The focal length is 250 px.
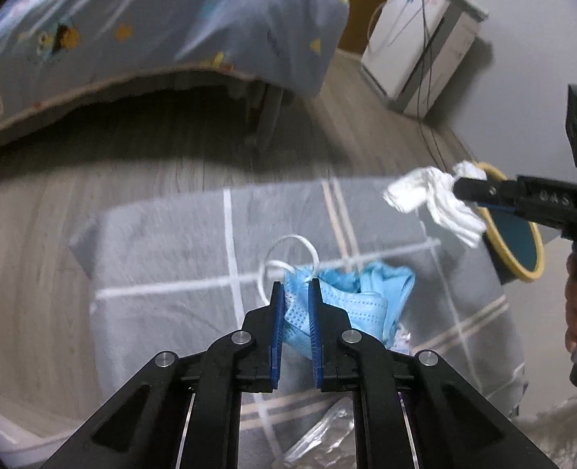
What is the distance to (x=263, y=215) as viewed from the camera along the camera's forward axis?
261mm

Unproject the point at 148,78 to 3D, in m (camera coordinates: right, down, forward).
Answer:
(-0.322, -0.349, 0.417)

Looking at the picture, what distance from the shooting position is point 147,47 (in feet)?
1.100

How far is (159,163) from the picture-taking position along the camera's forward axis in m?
0.538

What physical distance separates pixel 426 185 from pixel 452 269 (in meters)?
0.170

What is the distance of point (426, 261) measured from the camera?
280 mm

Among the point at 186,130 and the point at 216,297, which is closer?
the point at 216,297

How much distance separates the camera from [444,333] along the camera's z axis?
0.238 metres

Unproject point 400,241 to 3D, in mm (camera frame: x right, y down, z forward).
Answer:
(137, 9, 285)

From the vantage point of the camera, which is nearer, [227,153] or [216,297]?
[216,297]

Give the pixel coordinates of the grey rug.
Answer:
(168, 252)

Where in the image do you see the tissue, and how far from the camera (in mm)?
(431, 199), 174 mm

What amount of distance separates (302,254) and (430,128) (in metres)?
1.055

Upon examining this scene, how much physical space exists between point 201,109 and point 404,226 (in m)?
0.660

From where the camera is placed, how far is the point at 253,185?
0.565 metres

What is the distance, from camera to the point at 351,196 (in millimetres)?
300

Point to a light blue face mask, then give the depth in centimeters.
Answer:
(364,308), 13.9 centimeters

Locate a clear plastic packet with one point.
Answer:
(326,447)

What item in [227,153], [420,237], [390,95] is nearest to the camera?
[420,237]

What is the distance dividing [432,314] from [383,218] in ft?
0.442

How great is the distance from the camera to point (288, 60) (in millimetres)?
417
